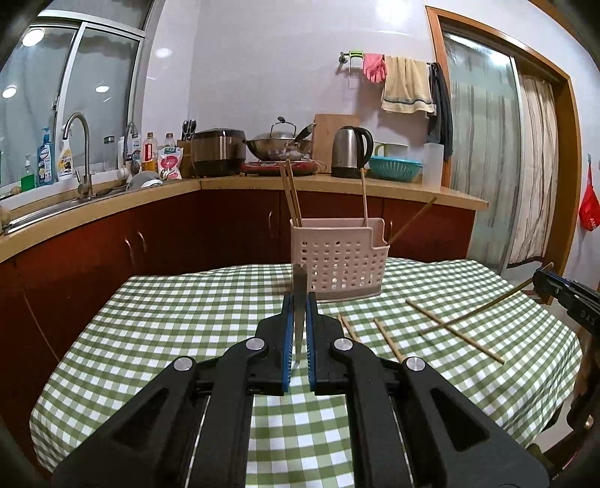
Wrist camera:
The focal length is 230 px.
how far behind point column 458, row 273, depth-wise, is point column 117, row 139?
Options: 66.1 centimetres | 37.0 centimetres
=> 37.0 centimetres
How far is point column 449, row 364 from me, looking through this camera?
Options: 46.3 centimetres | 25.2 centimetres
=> 25.2 centimetres
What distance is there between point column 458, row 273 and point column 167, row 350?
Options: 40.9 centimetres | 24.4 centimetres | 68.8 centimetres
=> 68.8 centimetres
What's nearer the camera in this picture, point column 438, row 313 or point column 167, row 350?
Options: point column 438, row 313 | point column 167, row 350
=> point column 167, row 350
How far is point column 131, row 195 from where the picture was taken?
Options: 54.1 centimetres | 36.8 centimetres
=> 54.1 centimetres
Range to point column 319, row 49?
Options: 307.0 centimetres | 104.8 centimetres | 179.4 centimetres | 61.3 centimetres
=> 104.8 centimetres
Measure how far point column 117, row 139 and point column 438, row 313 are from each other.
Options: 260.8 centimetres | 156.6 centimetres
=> 156.6 centimetres
